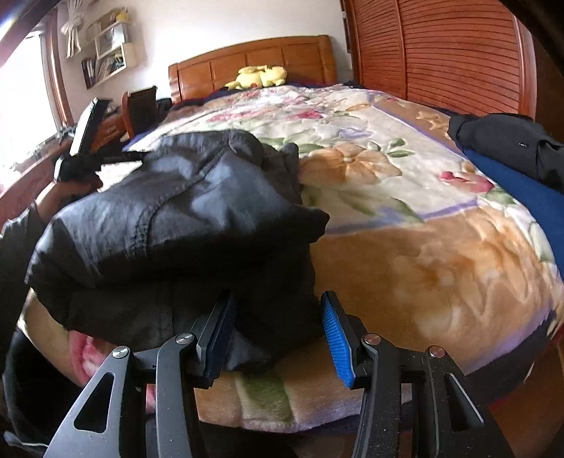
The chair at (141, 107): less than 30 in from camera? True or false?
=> false
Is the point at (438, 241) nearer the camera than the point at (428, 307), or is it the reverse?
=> the point at (428, 307)
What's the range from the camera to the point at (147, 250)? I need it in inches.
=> 4.2 in
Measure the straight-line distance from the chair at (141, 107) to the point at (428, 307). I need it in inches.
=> 70.8 in
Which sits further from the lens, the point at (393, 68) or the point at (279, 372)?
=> the point at (393, 68)
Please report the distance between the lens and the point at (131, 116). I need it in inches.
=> 43.6 in
